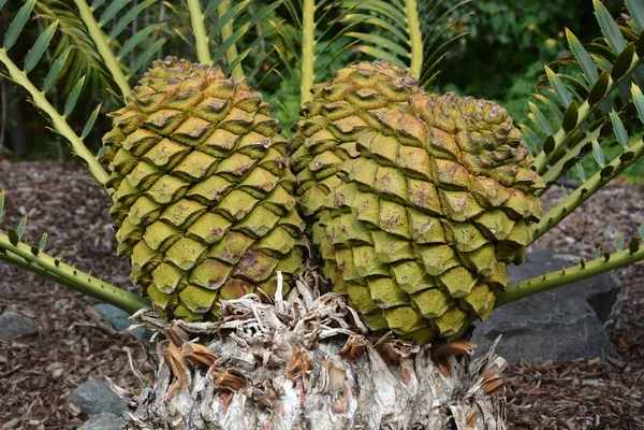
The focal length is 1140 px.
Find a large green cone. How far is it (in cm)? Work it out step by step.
Location: (427, 215)
Edge pixels: (380, 329), (474, 99)
Size in the image = sqrt((474 - 380)^2 + (329 - 99)^2) = 248 px
Real size ≈ 31.6 cm
Depth = focal length * real size / size in the image = 1140 * 31.6 / 248 = 145.3 cm
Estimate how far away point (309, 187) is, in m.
1.587
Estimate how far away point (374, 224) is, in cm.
145.0
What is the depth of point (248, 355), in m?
1.479
